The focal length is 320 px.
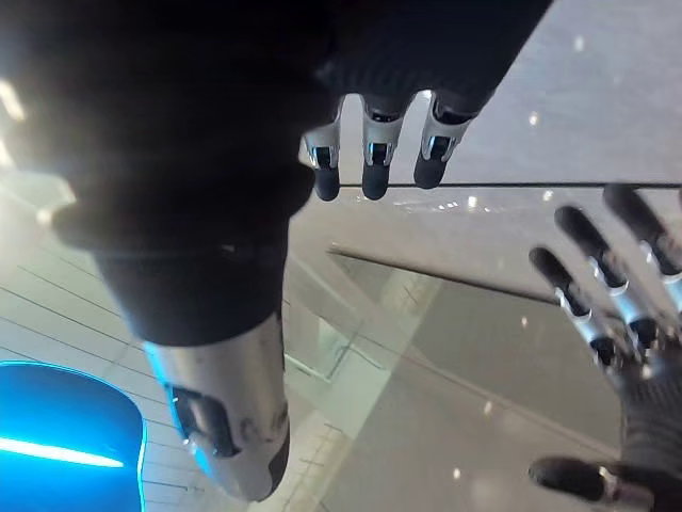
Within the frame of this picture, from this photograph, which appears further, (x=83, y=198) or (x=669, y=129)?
(x=669, y=129)

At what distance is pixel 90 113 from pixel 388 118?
107 mm

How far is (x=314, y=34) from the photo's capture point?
0.044 meters

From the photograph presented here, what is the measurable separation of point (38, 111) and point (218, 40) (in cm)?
2.7

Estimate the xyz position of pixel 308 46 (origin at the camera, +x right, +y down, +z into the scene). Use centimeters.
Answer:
(-0.3, -3.1, 4.5)

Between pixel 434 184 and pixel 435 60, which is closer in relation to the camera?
pixel 435 60

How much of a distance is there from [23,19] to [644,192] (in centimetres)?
31.3

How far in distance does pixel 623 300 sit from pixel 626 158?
0.096 meters

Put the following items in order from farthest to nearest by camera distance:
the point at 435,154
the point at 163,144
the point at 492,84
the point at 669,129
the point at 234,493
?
the point at 669,129 > the point at 435,154 > the point at 234,493 > the point at 492,84 > the point at 163,144

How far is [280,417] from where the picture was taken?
9.5cm

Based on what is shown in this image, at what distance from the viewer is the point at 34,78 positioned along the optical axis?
4.0 centimetres

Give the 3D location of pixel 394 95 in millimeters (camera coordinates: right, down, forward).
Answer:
(15, -40, 74)

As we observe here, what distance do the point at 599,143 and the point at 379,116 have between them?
19.1 centimetres

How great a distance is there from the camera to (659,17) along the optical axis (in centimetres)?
15.3

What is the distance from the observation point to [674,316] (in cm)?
21.4

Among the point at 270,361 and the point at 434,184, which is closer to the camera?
the point at 270,361

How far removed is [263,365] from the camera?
83mm

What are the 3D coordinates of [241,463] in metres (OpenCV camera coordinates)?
(-0.025, 0.054, 0.088)

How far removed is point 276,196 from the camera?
0.201ft

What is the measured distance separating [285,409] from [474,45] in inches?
3.97

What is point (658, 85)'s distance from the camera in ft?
0.575

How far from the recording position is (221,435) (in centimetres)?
8.1

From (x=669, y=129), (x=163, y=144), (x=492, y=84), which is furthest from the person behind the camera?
(x=669, y=129)
